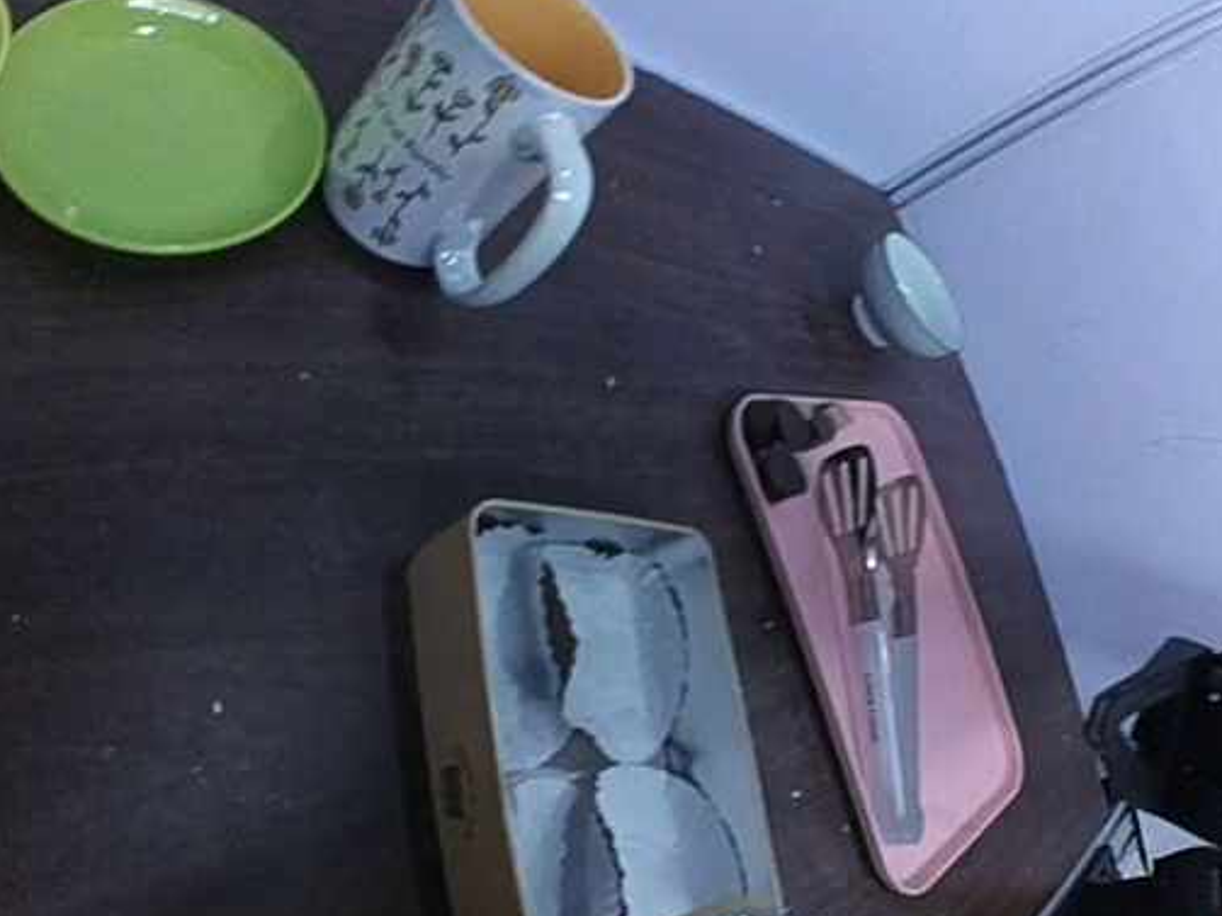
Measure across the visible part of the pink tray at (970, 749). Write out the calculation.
Real size ≈ 31.1 cm
Edge pixels: (808, 398), (965, 848)
Size in the image = √((965 − 808)² + (848 − 398)²) = 477 px
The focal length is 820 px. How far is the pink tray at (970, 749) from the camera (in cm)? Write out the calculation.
Depth = focal length × real size ÷ size in the image = 820 × 31.1 ÷ 477 = 53.5 cm
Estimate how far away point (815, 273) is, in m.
0.617
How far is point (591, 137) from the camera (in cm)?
46.1
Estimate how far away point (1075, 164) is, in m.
0.749
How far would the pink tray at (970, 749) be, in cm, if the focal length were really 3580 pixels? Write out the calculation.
Depth = focal length × real size ÷ size in the image = 3580 × 31.1 ÷ 477 = 233.4 cm
